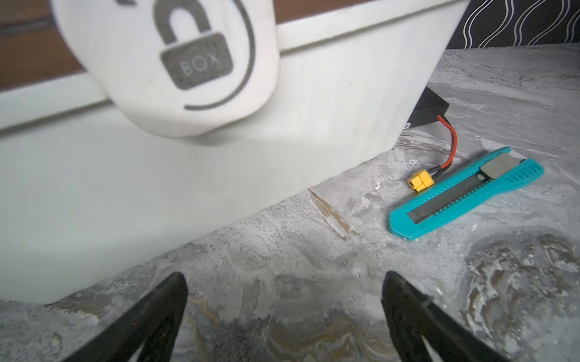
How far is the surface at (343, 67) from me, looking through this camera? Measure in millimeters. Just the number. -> 103
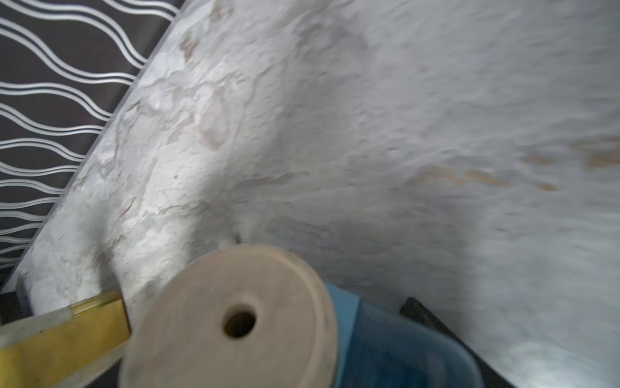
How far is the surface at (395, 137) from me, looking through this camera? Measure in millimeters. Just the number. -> 96
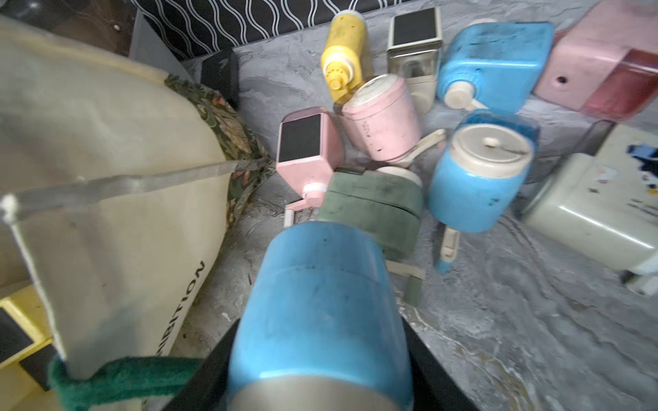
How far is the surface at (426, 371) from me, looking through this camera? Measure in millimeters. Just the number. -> 64
